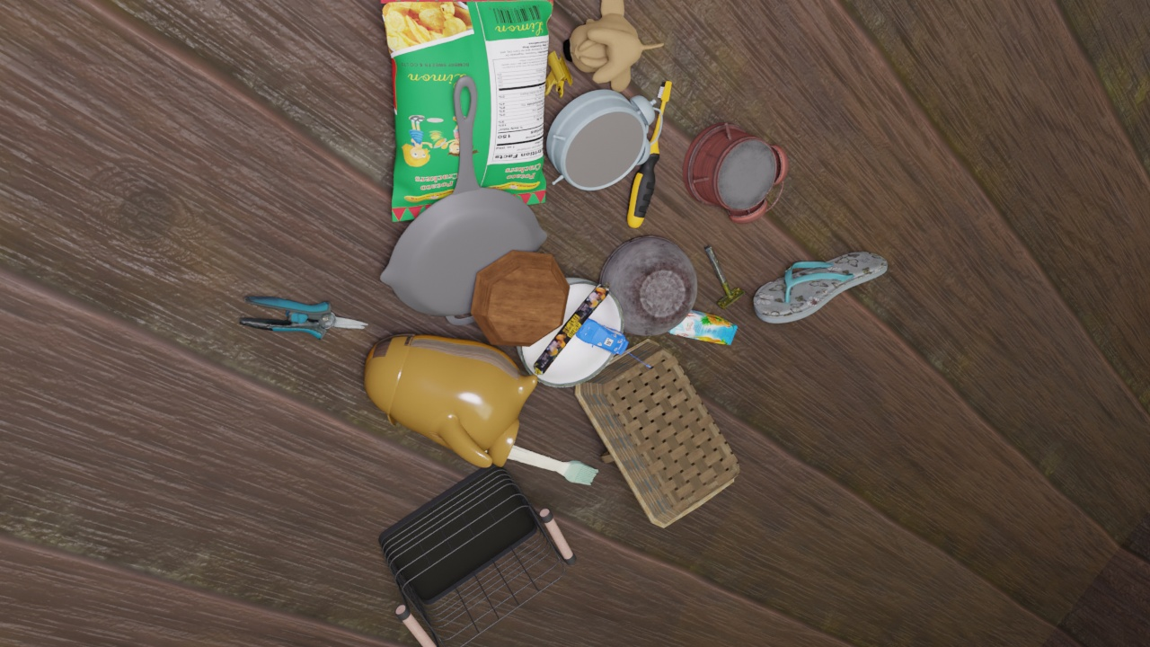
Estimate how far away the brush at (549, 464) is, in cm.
123.4
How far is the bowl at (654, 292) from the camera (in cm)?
114.4
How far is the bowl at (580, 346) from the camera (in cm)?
112.0
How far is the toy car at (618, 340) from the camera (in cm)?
108.5
